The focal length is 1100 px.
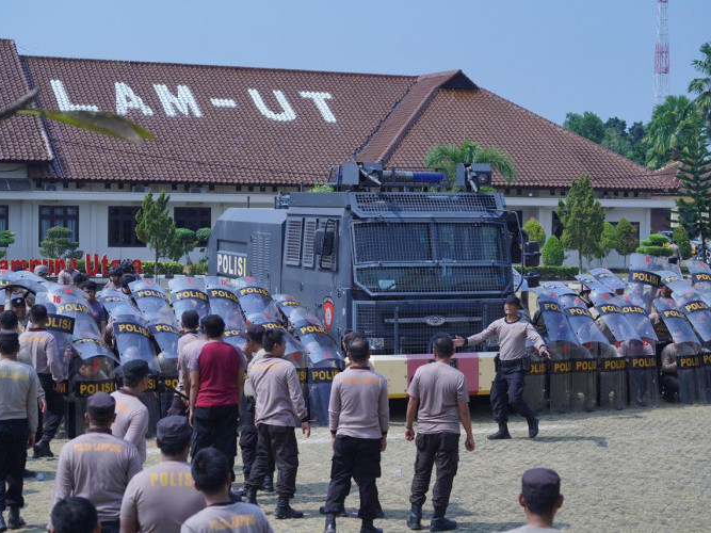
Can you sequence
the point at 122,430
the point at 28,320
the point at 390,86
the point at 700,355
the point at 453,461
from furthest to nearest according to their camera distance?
the point at 390,86 → the point at 700,355 → the point at 28,320 → the point at 453,461 → the point at 122,430

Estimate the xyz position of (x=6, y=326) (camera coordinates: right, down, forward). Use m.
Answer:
(-3.32, 0.57, 10.47)

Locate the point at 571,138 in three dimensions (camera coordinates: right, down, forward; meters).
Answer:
(9.54, -5.66, 48.60)

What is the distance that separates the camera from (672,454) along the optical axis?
1255 cm

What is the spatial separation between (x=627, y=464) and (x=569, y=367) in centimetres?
343

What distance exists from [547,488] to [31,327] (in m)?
7.79

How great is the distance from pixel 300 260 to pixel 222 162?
27136 mm

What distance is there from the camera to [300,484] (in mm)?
11130

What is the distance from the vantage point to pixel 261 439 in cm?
987

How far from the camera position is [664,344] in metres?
16.5

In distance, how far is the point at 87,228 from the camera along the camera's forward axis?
40614 mm

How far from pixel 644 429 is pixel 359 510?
610cm

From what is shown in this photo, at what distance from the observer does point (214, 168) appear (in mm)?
42102

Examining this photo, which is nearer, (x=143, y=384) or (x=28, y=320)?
(x=143, y=384)

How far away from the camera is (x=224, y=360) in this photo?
31.8ft

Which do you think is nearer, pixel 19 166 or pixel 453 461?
pixel 453 461

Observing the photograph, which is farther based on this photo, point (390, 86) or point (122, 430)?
point (390, 86)

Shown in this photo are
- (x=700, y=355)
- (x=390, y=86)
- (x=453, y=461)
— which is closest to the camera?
(x=453, y=461)

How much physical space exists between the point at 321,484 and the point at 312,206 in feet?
18.2

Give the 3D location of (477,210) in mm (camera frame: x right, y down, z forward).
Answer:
(1674, -771, 15187)

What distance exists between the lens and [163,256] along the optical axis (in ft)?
125

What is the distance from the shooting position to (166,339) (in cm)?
1421

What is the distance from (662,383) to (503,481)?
5.75 meters
